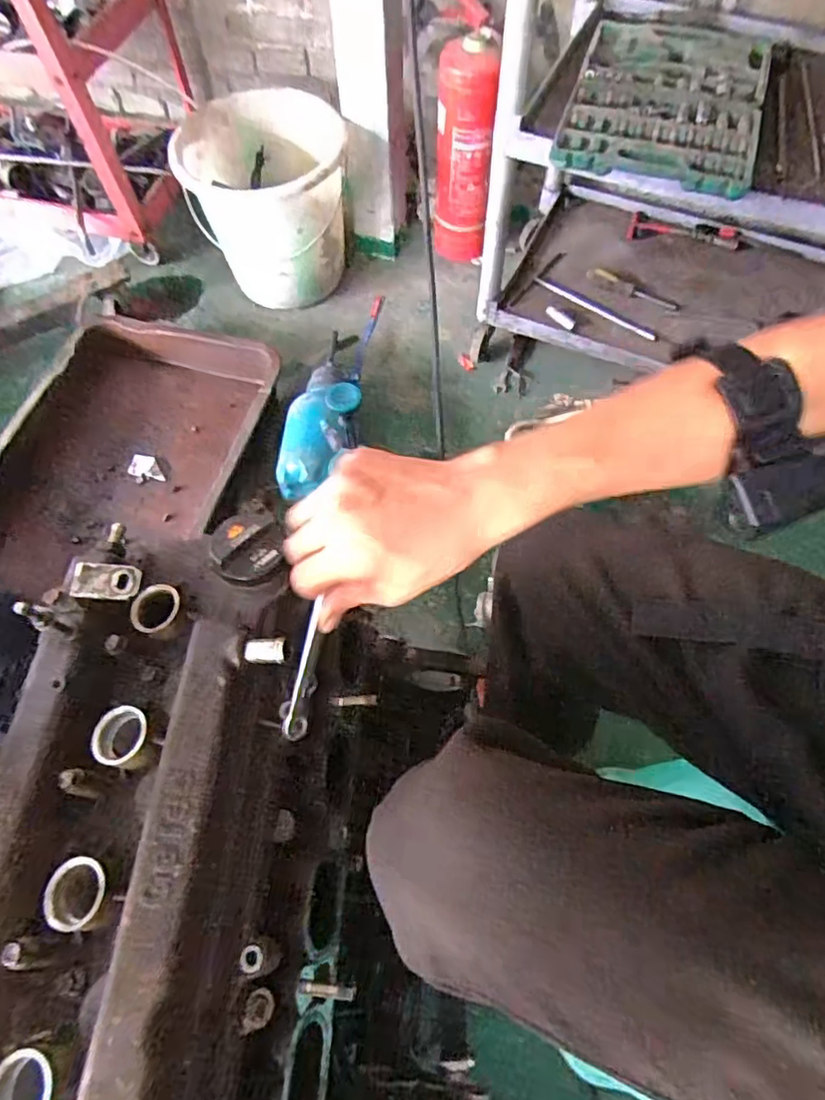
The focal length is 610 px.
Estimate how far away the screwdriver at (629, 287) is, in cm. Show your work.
Edges: (596, 268), (677, 312)
Actual span across the line of sight: about 18.9 cm
Span in pixels = sqrt((677 - 596)^2 + (312 - 268)^2) = 92 px
Distance = focal length * actual span / span in pixels = 610 * 18.9 / 92 = 125.3 cm
